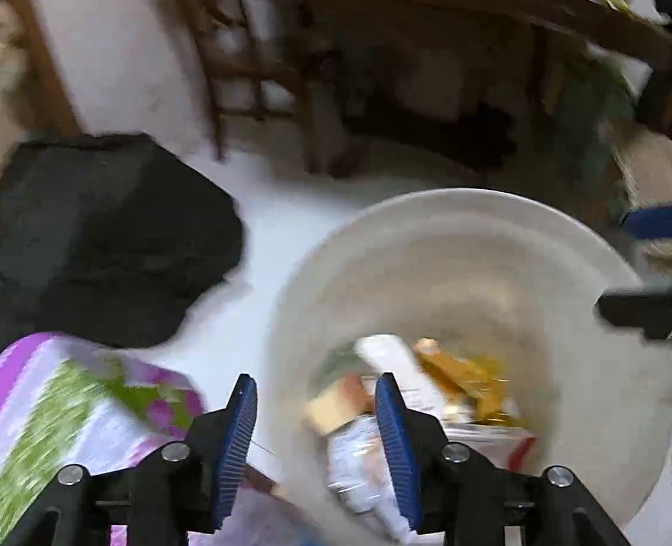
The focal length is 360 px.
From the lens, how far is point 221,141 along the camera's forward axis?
1.285 metres

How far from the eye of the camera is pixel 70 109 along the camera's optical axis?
0.856 m

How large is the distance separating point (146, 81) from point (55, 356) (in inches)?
49.47

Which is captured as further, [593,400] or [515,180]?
[515,180]

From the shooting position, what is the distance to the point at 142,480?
5.8cm

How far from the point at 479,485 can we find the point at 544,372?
0.280 meters

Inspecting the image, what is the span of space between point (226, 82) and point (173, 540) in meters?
1.656

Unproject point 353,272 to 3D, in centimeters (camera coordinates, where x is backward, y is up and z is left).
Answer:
(-23.1, 0.0, -1.1)

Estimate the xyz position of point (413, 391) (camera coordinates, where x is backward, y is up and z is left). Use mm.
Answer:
(-286, -99, -66)

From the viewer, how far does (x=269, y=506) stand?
0.176 meters

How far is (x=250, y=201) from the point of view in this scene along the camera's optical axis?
116.7cm

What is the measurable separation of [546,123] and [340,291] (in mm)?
1442

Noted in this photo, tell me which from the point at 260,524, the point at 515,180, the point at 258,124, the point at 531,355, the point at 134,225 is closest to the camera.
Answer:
the point at 260,524

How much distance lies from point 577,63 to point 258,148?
131.0 cm

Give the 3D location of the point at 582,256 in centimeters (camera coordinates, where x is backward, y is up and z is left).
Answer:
(-21.0, 1.3, -17.2)

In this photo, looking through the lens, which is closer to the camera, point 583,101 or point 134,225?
point 134,225

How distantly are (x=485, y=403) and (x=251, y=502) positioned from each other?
0.725ft

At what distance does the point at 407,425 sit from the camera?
9.3 cm

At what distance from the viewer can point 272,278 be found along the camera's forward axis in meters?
0.958

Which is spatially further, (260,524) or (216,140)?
(216,140)

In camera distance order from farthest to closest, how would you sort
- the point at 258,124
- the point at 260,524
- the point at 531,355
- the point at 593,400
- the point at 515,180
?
the point at 258,124 > the point at 515,180 > the point at 531,355 > the point at 593,400 > the point at 260,524

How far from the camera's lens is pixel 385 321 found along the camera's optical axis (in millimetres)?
298

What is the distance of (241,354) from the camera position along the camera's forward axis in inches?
32.57
